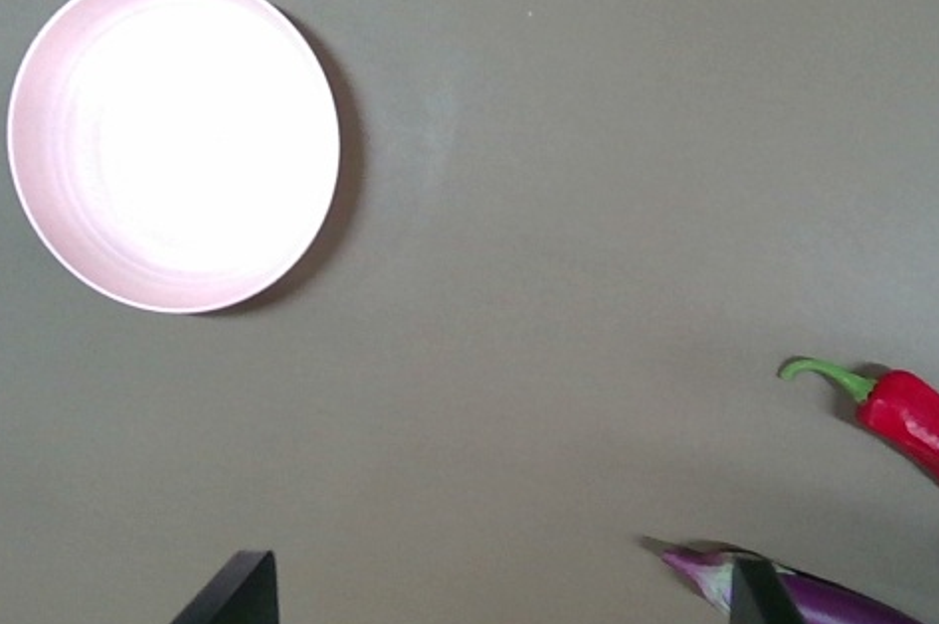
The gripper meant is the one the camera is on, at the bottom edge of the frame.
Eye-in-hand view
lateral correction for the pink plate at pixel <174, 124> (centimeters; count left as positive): 22.0
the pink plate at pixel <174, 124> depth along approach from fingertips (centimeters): 31.4
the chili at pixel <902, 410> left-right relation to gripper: right
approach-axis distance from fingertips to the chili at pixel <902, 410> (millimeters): 273
